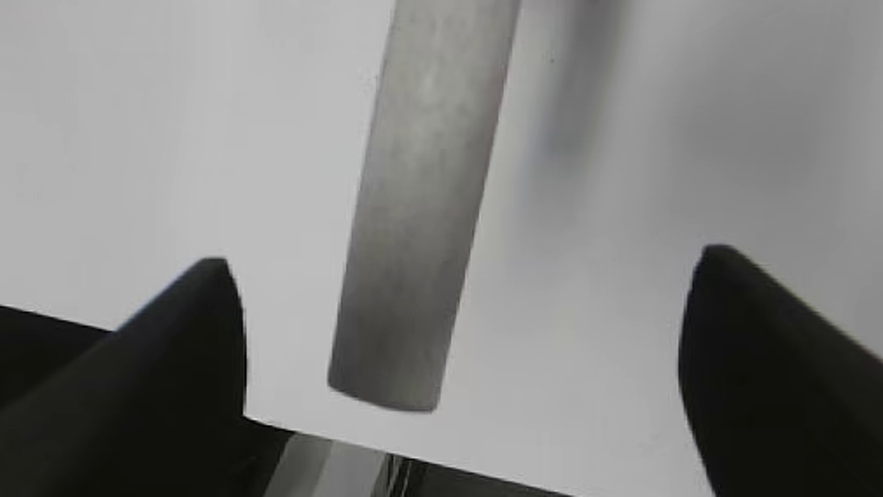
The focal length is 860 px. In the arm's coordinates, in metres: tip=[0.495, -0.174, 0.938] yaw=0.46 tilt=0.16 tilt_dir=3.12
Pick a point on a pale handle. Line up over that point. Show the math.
Pale handle: at (438, 91)
Spot straight below the gripper: (478, 269)
Gap right in the picture ≈ -0.005 m
Gap up in the picture ≈ 0.029 m
Picture right, in the arm's axes = (cos(yaw), sin(yaw)) = (cos(0.46), sin(0.46)) = (0.896, 0.444)
Picture up, in the arm's axes = (-sin(yaw), cos(yaw)) = (-0.444, 0.896)
Move = gap right · picture right + gap up · picture up = -0.005 · (0.896, 0.444) + 0.029 · (-0.444, 0.896) = (-0.017, 0.024) m
New position = tip + move = (0.495, -0.174) + (-0.017, 0.024) = (0.478, -0.150) m
Length of the move = √((-0.017)² + 0.024²) = 0.029 m
Lined up before moving (within 0.02 m)? 0.029 ≥ 0.02, so no
